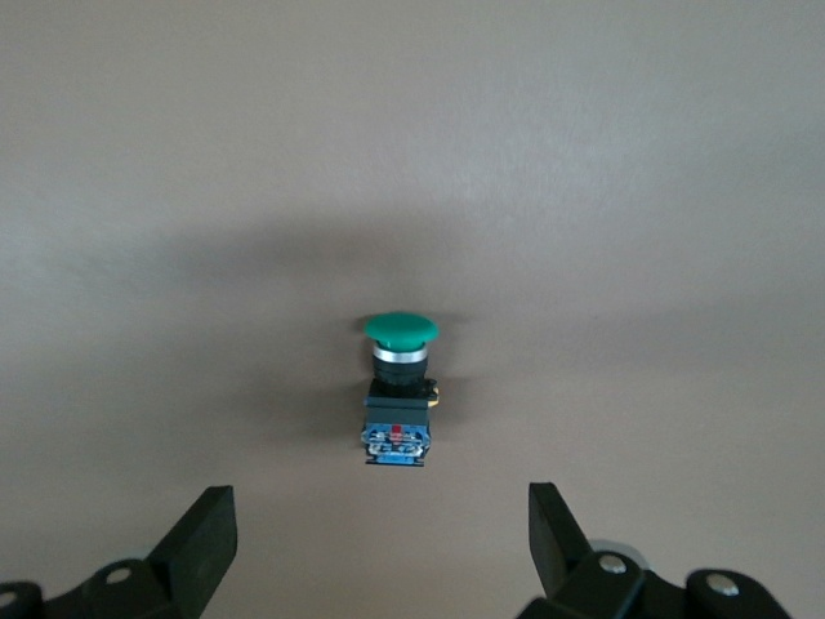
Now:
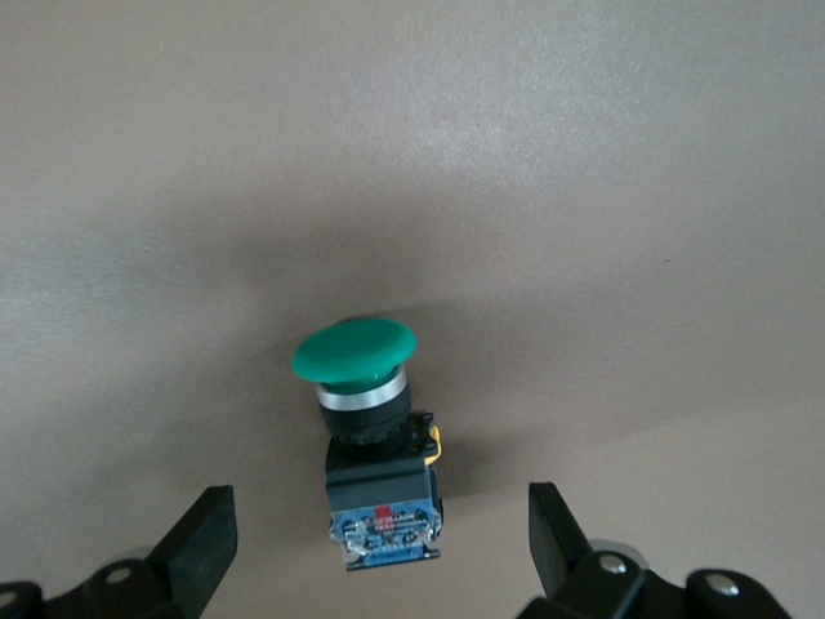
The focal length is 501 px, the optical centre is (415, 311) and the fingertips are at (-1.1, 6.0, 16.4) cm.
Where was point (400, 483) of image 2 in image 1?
[410, 413]
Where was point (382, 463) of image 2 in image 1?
[402, 399]
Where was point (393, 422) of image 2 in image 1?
[415, 375]
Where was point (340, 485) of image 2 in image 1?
[375, 407]
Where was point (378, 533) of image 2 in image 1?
[390, 442]
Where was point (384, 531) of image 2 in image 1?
[394, 442]
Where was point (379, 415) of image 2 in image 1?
[408, 369]
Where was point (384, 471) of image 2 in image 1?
[403, 404]
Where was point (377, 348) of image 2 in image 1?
[415, 329]
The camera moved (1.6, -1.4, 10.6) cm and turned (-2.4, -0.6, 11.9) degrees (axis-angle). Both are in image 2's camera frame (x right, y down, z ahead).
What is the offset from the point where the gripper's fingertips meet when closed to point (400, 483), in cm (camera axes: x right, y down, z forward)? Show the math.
Match in image 1: (410, 413)
Lens distortion: small
With the camera's turn undone = (410, 413) rotated by (2.4, 0.6, -11.9) degrees = (434, 390)
Parallax in y = 390 - 483 = -93 px
Pixels from centre = 390 - 311 = 79 px
Depth = (focal length * move down - pixels from centre * move ahead) / parallax = (501 * (-1.4) - 79 * 10.6) / (-93) = (-701.4 - 837.4) / (-93) = -1538.8 / (-93) = 16.5 cm
Right of the camera = (x - centre x) * depth / focal length = (400 - 415) * 16.5 / 501 = -0.5 cm
Down from the camera = (y - centre y) * depth / focal length = (483 - 311) * 16.5 / 501 = 5.7 cm
Offset = (right, down, depth) - fingertips = (-0.5, 5.7, 16.5) - (-1.1, 6.0, 16.4) = (0.6, -0.3, 0.1) cm
Would closing now pinch that exact spot? yes
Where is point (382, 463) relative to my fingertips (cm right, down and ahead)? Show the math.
Match in image 1: (402, 399)
Lens distortion: small
With the camera's turn undone = (402, 399) rotated by (2.4, 0.6, -11.9) degrees = (423, 378)
Parallax in y = 378 - 463 = -85 px
Pixels from centre = 378 - 311 = 67 px
Depth = (focal length * move down - pixels from centre * move ahead) / parallax = (501 * (-1.4) - 67 * 10.6) / (-85) = (-701.4 - 710.2) / (-85) = -1411.6 / (-85) = 16.6 cm
Right of the camera = (x - centre x) * depth / focal length = (382 - 415) * 16.6 / 501 = -1.1 cm
Down from the camera = (y - centre y) * depth / focal length = (463 - 311) * 16.6 / 501 = 5.0 cm
Offset = (right, down, depth) - fingertips = (-1.1, 5.0, 16.6) - (-1.1, 6.0, 16.4) = (0.0, -1.0, 0.2) cm
Would closing now pinch that exact spot? yes
